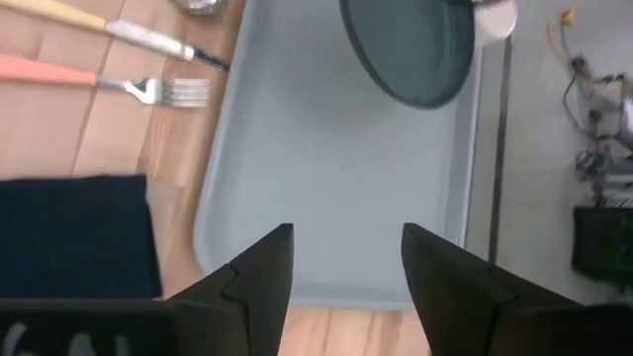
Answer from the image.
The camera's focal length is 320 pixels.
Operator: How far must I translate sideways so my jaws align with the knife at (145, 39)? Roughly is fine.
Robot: Left 17 cm
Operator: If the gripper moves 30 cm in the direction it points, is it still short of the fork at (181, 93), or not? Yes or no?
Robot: No
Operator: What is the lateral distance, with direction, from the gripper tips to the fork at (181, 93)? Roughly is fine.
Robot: Left 14 cm
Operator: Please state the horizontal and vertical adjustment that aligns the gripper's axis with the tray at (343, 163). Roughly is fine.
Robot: Right 2 cm / down 6 cm
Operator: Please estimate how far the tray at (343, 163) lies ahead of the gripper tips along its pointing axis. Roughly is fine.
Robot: 27 cm
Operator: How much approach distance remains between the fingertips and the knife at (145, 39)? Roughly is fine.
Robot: 22 cm
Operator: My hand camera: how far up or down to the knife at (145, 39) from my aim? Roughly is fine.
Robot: Up 7 cm
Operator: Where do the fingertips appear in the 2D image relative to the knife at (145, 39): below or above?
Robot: Below
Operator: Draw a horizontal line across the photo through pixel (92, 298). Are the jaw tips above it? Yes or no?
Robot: Yes
